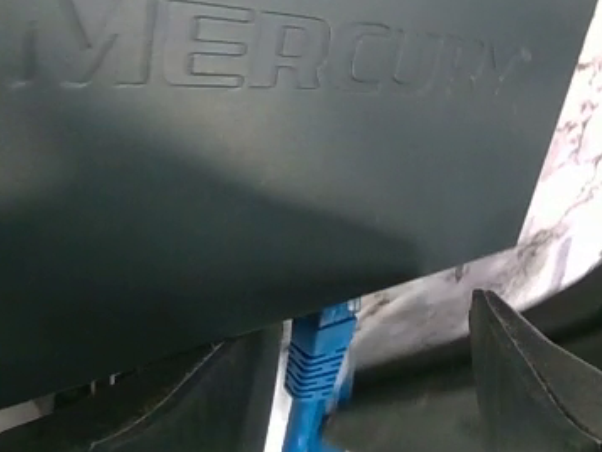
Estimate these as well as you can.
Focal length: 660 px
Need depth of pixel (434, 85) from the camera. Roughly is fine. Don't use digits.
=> twelve centimetres
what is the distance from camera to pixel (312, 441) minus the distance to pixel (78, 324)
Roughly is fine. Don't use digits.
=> nine centimetres
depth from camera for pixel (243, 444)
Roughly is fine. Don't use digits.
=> thirteen centimetres
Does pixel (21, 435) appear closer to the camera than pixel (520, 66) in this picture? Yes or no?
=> yes
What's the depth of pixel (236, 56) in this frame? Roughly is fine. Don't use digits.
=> nine centimetres
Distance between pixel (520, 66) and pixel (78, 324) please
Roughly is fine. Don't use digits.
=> ten centimetres
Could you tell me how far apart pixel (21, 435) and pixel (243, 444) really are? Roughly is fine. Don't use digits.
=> six centimetres
